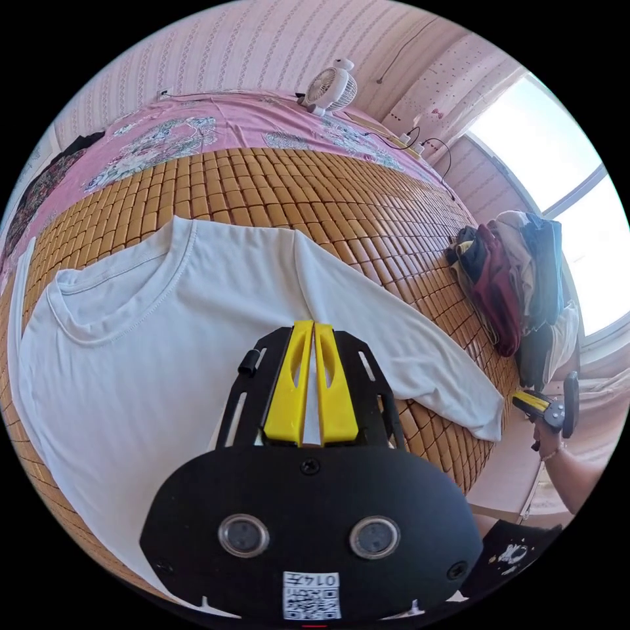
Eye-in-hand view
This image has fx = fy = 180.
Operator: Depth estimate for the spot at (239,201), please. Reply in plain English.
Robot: 196 mm or so.
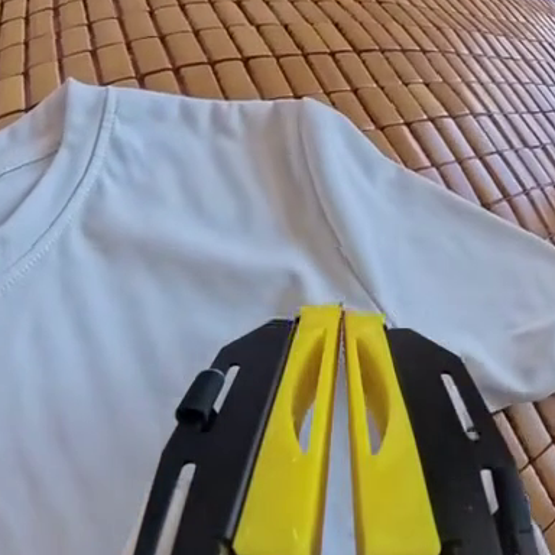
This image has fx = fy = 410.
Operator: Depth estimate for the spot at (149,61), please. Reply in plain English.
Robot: 238 mm or so.
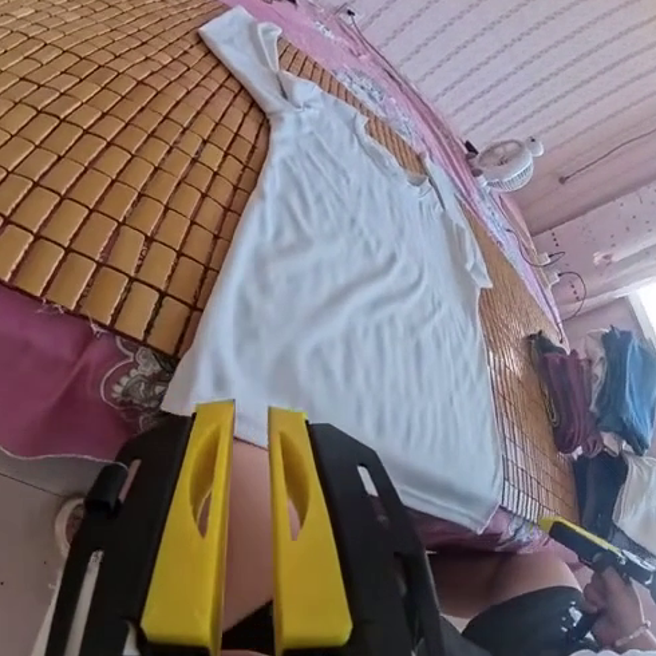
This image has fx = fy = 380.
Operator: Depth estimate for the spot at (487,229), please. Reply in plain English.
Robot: 1090 mm or so.
